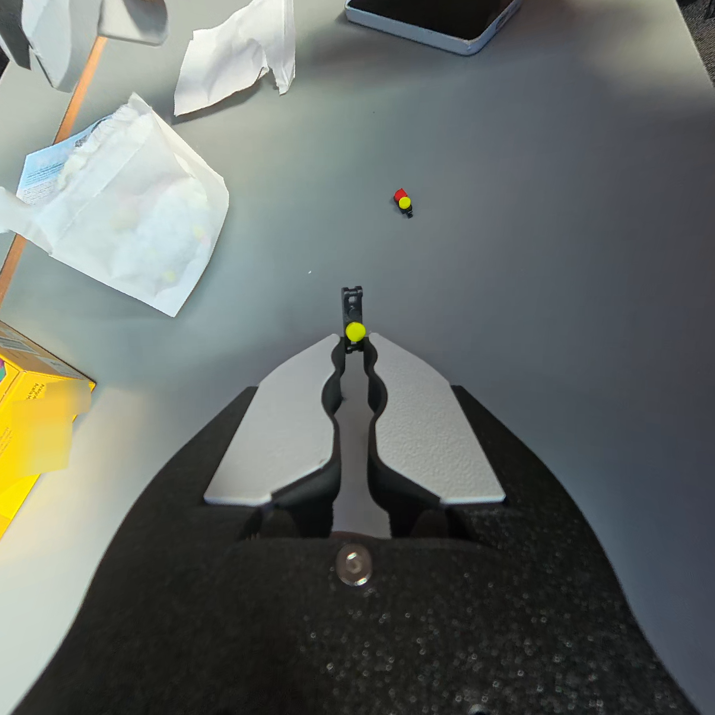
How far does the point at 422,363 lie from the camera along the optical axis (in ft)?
0.347

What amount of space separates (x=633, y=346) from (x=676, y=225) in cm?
8.3

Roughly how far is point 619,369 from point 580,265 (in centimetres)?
6.6

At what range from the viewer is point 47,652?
182mm

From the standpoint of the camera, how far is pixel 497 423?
82 millimetres

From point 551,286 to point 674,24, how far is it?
22.9 centimetres

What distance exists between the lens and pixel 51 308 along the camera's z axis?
0.876 feet

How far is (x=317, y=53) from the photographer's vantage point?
292 millimetres

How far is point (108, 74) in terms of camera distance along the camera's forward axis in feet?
1.188

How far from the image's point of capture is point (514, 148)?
21.6 cm

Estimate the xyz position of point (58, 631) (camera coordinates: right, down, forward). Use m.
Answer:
(-0.184, 0.168, 0.184)

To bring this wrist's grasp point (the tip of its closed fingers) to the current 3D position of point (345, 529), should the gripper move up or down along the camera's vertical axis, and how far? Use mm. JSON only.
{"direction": "down", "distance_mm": 105}

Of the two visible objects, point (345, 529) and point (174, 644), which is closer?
point (174, 644)

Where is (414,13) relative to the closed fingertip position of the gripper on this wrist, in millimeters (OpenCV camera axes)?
(51, -294, 120)

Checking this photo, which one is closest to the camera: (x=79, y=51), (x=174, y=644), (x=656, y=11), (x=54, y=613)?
(x=174, y=644)

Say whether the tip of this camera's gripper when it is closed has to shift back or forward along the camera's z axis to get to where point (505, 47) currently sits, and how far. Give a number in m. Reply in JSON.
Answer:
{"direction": "forward", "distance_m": 0.100}

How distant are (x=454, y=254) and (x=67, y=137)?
1.495ft

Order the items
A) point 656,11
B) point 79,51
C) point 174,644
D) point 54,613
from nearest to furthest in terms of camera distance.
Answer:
point 174,644
point 79,51
point 54,613
point 656,11

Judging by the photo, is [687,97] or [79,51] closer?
[79,51]

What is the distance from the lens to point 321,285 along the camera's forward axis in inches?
8.55

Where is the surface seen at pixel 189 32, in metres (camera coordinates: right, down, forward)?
(-0.197, -0.381, 0.351)

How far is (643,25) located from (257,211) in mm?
322

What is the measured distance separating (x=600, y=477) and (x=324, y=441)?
15.5 centimetres

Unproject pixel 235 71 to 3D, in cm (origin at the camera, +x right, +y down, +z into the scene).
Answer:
(-11.5, -27.0, 28.3)

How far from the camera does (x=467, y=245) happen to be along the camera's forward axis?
20.2 cm

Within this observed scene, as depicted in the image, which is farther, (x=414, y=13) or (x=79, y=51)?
(x=414, y=13)

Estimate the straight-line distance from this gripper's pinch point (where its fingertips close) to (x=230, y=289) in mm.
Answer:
139
